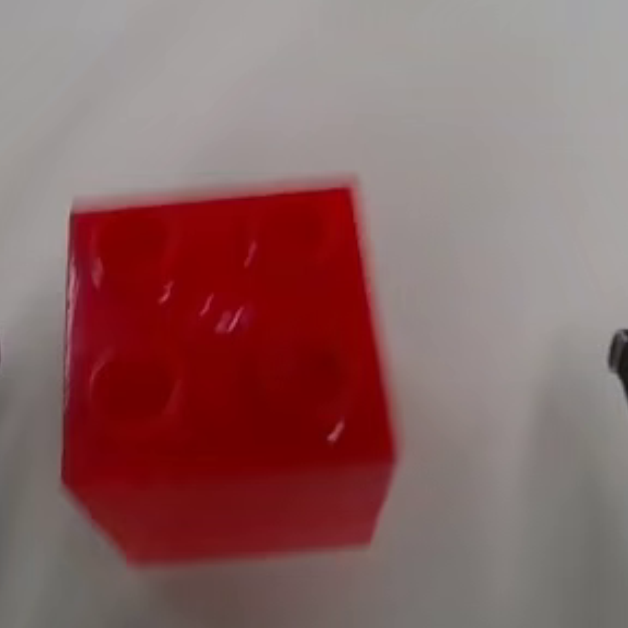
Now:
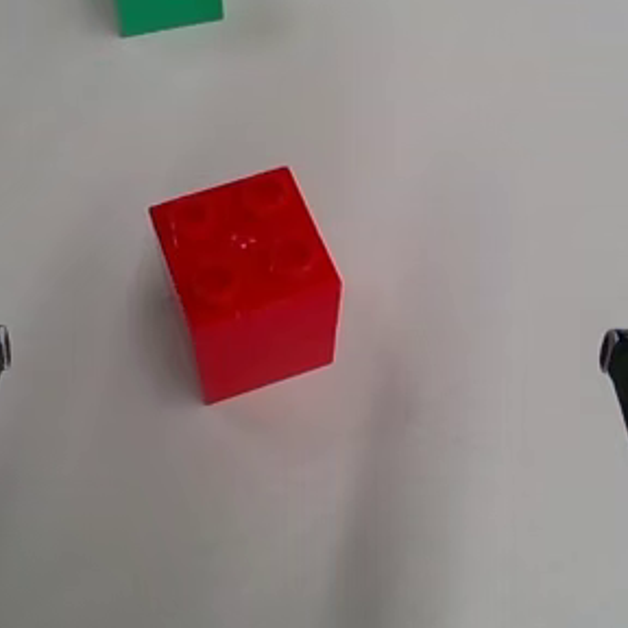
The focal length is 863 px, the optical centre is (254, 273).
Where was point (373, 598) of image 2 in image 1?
out of view
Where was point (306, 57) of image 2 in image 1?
[431, 1]
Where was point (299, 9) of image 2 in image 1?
out of view
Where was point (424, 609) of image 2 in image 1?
out of view
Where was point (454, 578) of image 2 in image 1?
out of view
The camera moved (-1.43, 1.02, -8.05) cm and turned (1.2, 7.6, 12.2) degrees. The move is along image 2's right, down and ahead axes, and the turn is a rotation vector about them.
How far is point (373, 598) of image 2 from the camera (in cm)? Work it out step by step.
Same point in image 1: out of view, so can't triangulate
Depth ≈ 16.8 cm
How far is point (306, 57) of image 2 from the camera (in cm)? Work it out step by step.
Same point in image 1: (431, 1)
Lens distortion: small
Without the rotation = (431, 1) rotated by (-1.2, -7.6, -12.2) degrees = (256, 6)
Shift in y = 6 − 57 = -51 px
Pixels from centre = 6 − 273 = -267 px
Depth = (focal length × move down − pixels from centre × move ahead) / shift = (863 × 1.02 − (-267) × (-8.05)) / (-51) = (880.26 − 2149.35) / (-51) = -1269.09 / (-51) = 24.9 cm
